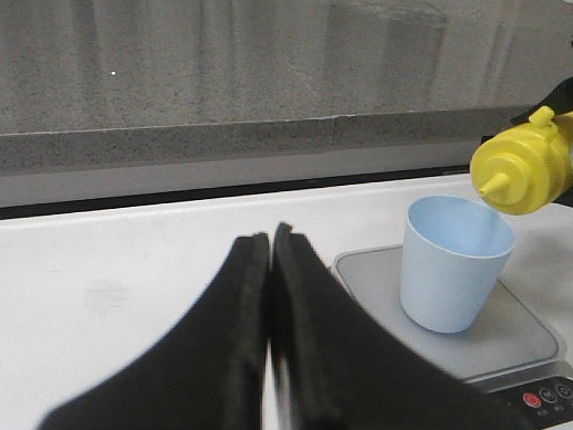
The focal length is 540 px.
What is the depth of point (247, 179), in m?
0.613
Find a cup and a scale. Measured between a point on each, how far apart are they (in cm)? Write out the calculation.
Cup: pixel (459, 241), depth ~ 41.1 cm
Scale: pixel (508, 354), depth ~ 39.1 cm
Offset across the image ~ 8.2 cm
Depth offset = 41.1 - 39.1 = 2.0 cm
Distance = sqrt(offset across the image**2 + depth offset**2) = sqrt(8.2**2 + 2.0**2) = 8.4 cm
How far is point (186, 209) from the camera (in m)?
0.584
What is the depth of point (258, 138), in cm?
57.6
